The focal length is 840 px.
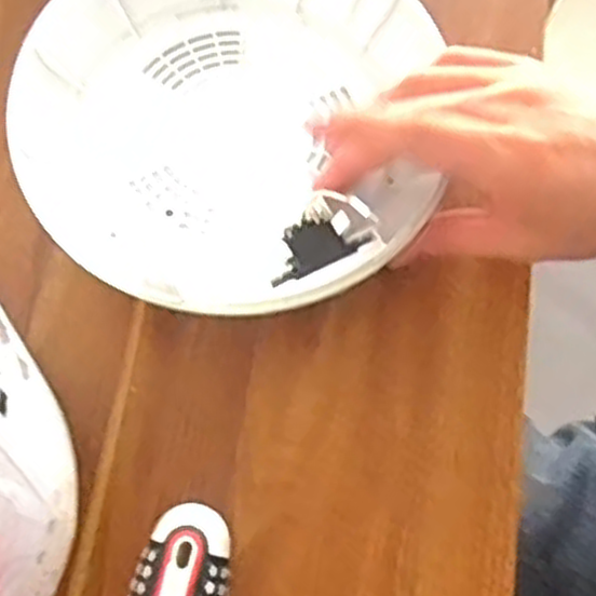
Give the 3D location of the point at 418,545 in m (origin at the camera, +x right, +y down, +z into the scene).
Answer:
(0.050, 0.102, 0.349)

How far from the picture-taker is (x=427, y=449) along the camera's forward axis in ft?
1.19

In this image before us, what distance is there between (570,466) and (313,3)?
0.929 feet

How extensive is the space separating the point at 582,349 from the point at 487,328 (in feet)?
2.60

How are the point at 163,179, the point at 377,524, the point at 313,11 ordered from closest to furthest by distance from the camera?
the point at 377,524 → the point at 163,179 → the point at 313,11

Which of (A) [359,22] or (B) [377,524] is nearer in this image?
(B) [377,524]

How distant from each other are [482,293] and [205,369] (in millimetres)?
133

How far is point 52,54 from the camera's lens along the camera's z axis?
407mm

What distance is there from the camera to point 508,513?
356mm

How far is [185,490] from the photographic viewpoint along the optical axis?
0.36 metres

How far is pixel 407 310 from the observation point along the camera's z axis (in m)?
0.39

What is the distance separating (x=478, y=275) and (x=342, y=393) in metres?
0.09

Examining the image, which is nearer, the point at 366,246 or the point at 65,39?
the point at 366,246

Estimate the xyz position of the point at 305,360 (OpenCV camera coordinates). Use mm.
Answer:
(3, 28, 375)

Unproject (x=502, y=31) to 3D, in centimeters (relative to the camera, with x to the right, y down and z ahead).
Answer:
(10.8, -14.1, 44.2)

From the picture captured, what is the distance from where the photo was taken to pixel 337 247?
0.37m

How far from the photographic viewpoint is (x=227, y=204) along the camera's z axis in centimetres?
39.4

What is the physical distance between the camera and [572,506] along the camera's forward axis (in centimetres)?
44.1

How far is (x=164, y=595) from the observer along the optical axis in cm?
30.9

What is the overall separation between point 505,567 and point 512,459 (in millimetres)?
44

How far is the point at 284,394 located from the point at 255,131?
132mm

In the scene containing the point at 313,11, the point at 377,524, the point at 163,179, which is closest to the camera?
the point at 377,524

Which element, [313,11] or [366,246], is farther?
[313,11]
